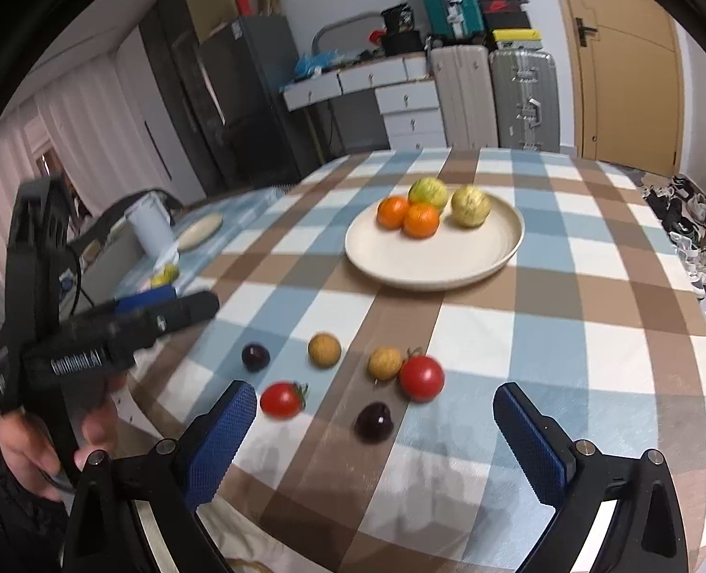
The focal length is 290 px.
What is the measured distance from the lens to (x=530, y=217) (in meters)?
0.332

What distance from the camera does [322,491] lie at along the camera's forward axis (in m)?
0.168

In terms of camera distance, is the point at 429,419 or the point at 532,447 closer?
the point at 532,447

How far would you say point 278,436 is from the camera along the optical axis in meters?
0.211

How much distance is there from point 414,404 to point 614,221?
0.378 m

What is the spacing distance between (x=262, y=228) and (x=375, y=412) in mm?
442

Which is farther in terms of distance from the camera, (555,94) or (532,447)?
(555,94)

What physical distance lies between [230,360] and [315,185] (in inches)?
18.14

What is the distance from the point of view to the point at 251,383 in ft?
0.858

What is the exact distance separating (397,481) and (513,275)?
8.85 inches

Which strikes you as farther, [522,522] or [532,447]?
[522,522]

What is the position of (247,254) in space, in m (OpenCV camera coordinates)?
(-0.181, -0.057, 0.472)

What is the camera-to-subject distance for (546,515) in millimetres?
105

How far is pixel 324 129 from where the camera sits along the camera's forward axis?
7.930 feet

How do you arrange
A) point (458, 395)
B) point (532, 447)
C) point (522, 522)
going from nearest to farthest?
point (532, 447) → point (522, 522) → point (458, 395)

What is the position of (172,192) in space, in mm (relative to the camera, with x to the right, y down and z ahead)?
(-2332, -1238, 3065)

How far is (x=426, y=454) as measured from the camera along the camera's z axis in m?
0.170

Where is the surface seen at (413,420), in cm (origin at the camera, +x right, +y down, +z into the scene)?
(4.3, 9.7, 19.2)

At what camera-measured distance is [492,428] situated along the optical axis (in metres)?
0.167

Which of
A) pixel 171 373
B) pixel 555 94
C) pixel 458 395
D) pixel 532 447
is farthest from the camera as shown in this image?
pixel 555 94

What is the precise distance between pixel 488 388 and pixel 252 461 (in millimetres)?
198

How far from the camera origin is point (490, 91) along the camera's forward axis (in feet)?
3.978

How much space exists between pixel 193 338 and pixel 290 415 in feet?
0.699
